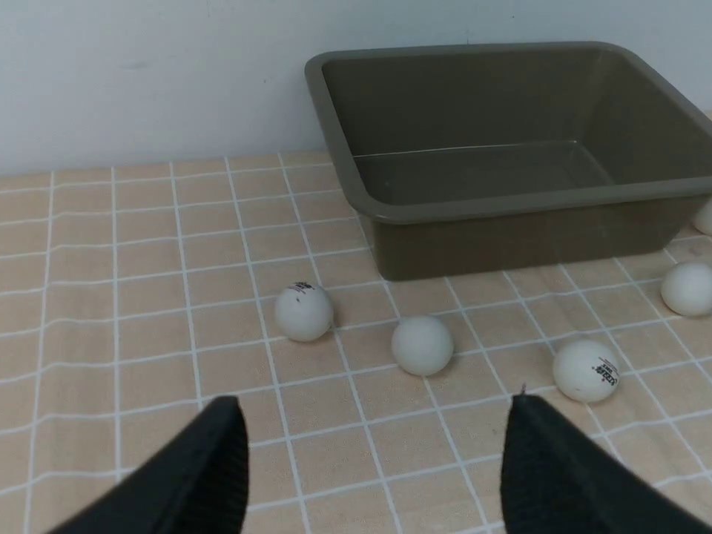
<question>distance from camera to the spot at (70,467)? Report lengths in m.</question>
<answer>0.375 m</answer>
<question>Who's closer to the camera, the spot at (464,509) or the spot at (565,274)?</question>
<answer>the spot at (464,509)</answer>
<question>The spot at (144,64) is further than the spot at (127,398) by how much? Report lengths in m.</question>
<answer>0.131 m</answer>
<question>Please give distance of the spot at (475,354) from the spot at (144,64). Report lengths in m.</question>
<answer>0.347 m</answer>
